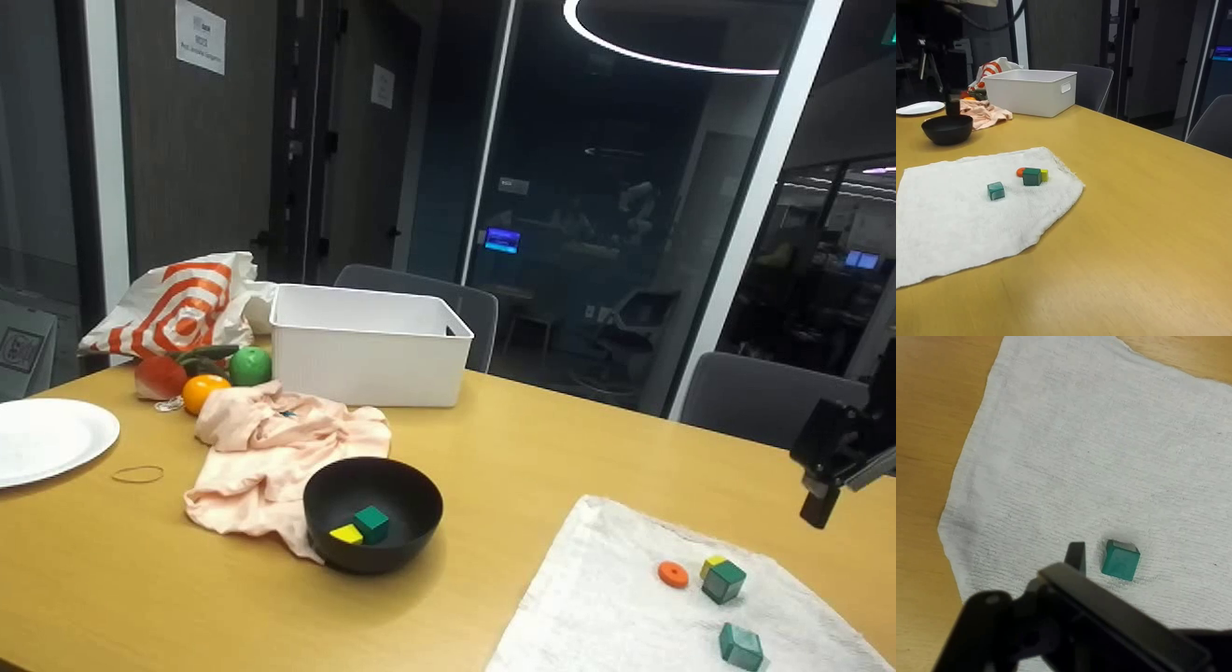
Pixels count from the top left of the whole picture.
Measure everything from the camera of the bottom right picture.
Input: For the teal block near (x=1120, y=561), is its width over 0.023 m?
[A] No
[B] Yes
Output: B
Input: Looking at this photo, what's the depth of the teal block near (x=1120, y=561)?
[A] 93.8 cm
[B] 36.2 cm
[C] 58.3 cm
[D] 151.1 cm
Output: B
